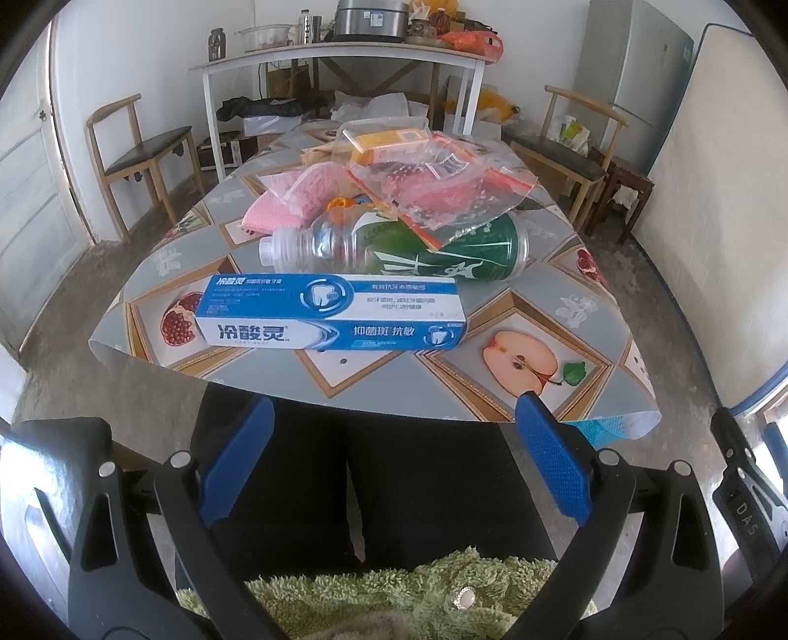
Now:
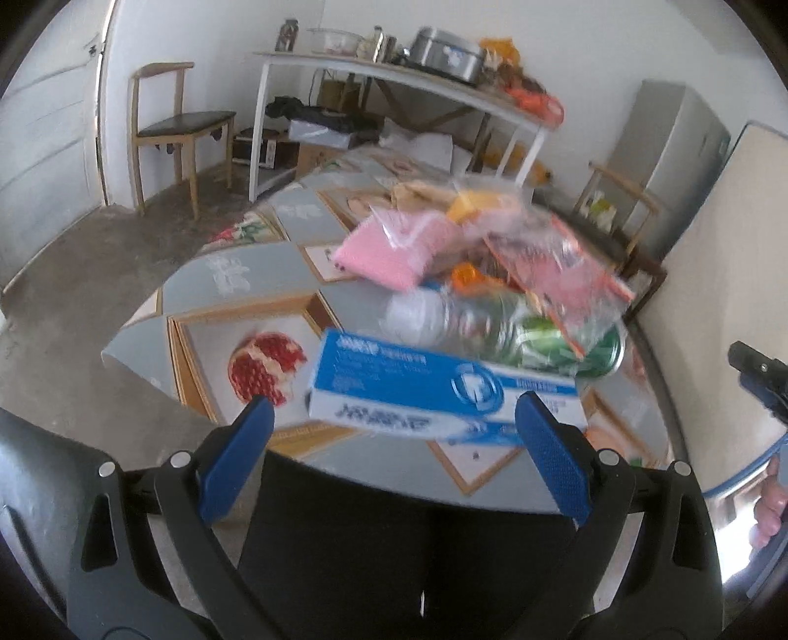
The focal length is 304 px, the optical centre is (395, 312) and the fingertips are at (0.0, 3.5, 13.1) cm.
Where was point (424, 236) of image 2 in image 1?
[304, 186]
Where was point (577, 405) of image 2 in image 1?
[453, 301]
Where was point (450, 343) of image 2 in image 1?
[313, 265]
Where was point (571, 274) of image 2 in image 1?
[449, 180]
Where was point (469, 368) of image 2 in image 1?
[322, 281]
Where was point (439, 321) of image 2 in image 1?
[294, 248]
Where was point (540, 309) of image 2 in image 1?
[395, 216]
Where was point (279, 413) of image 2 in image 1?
[189, 346]
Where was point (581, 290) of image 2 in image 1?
[456, 191]
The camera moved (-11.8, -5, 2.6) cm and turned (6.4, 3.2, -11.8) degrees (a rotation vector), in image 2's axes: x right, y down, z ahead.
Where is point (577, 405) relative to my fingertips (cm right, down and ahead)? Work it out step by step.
Match in image 1: (453, 301)
Lens distortion: too large to triangulate
Depth by eye: about 20.6 cm
Right of the camera: about 14.8 cm
Down from the camera: about 7.6 cm
Offset = (right, down, depth) - fingertips = (14.8, 7.6, 20.6) - (0.0, 3.5, 13.1) = (14.8, 4.1, 7.5) cm
Would the fingertips close on that exact spot? no
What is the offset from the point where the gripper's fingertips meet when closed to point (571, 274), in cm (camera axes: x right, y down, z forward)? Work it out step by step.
Match in image 1: (449, 180)
Lens distortion: too large to triangulate
Depth by eye: about 27.2 cm
Right of the camera: about 18.1 cm
Down from the camera: about -3.9 cm
Offset = (right, down, depth) - fingertips = (18.1, -3.9, 27.2) - (0.0, 3.5, 13.1) = (18.1, -7.4, 14.1) cm
Would the fingertips close on that exact spot? no
